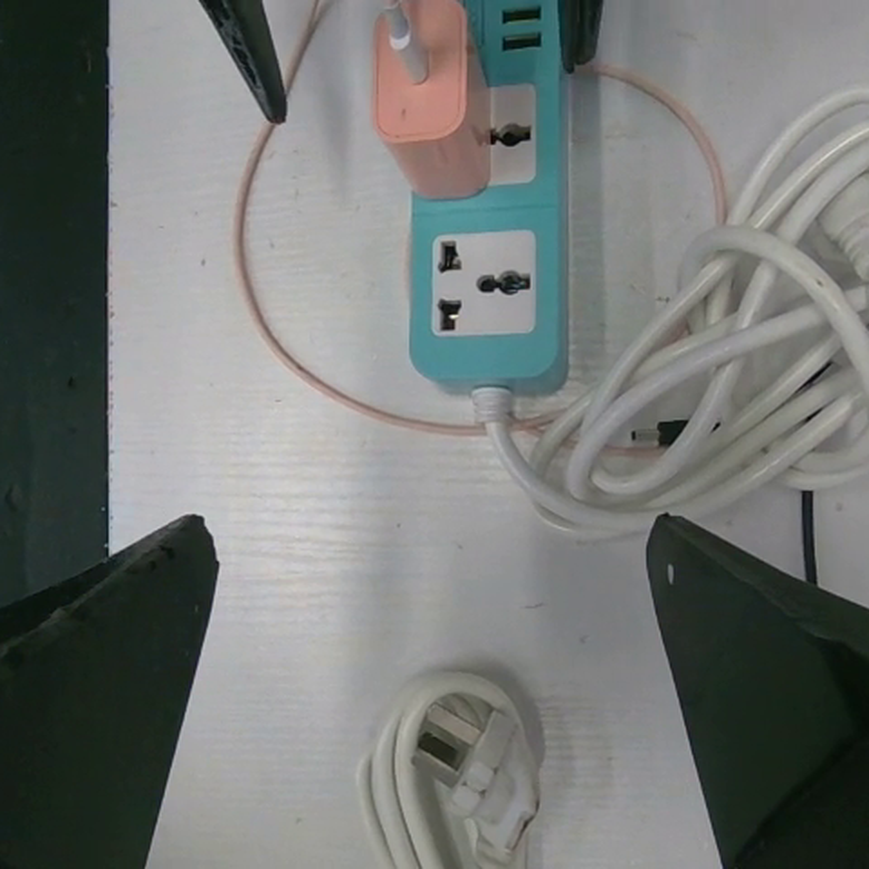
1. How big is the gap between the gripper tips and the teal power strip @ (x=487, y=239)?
About 5 in from the teal power strip @ (x=487, y=239).
